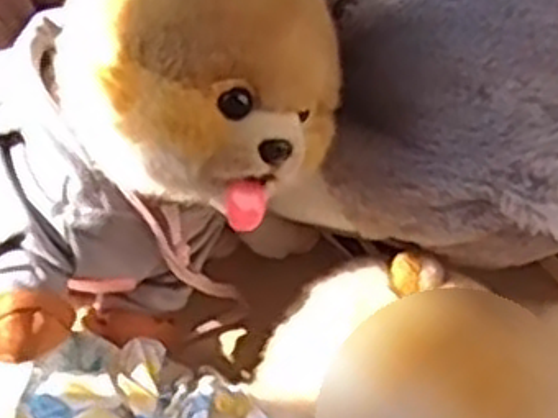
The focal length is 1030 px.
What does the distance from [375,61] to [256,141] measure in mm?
83

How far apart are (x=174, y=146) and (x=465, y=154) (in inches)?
5.47

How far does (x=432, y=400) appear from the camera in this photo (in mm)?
519

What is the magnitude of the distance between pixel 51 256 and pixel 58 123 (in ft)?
0.213

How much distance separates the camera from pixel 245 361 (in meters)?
0.633

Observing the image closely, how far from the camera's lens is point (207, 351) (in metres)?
0.640

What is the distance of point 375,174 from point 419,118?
0.118 ft

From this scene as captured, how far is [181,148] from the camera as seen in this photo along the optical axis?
450 millimetres

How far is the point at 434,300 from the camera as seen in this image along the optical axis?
52.8 cm

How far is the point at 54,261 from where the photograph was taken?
1.690 ft

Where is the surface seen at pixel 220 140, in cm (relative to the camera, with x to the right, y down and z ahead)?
(-2.5, -3.0, 45.2)

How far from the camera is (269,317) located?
64.2 centimetres

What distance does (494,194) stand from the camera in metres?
0.493

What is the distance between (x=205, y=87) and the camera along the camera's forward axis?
44.6cm

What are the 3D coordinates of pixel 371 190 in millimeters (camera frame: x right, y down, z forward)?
(46, -9, 509)

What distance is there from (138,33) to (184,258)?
0.143 m

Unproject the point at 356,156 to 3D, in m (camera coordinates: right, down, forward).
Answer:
(0.039, -0.026, 0.512)
